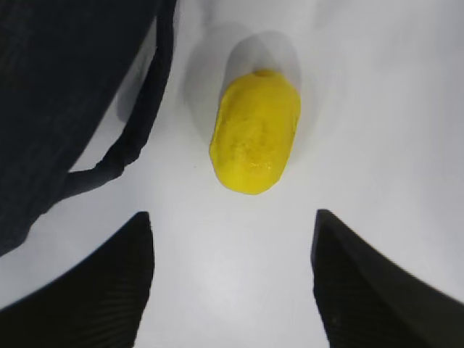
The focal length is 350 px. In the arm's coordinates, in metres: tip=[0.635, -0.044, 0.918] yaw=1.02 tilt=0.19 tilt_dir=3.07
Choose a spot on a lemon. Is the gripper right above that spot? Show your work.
Lemon: at (256, 130)
Spot straight below the gripper: (240, 169)
Error right in the image ≈ 0.009 m
Error up in the image ≈ 0.022 m
Image right, in the arm's axes = (cos(yaw), sin(yaw)) = (cos(1.02), sin(1.02)) = (0.523, 0.852)
Image up, in the arm's axes = (-sin(yaw), cos(yaw)) = (-0.852, 0.523)
Move = error right × image right + error up × image up = 0.009 × (0.523, 0.852) + 0.022 × (-0.852, 0.523) = (-0.014, 0.019) m
Goal = tip + move = (0.635, -0.044) + (-0.014, 0.019) = (0.621, -0.025) m
Distance to move = √((-0.014)² + 0.019²) = 0.024 m
Lined up (within 0.02 m)? 0.024 ≥ 0.02, so no
